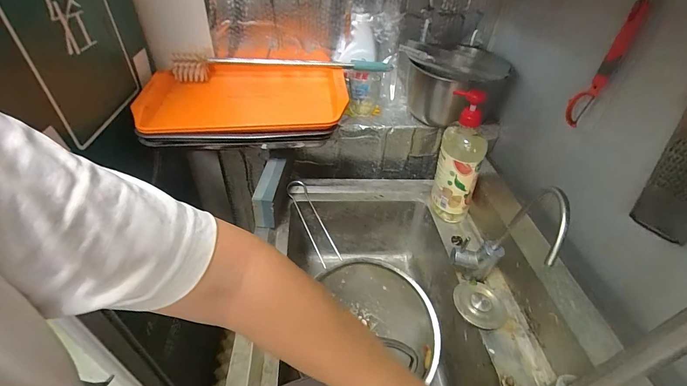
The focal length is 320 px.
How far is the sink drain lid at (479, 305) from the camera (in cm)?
54.0
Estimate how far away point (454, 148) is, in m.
0.610
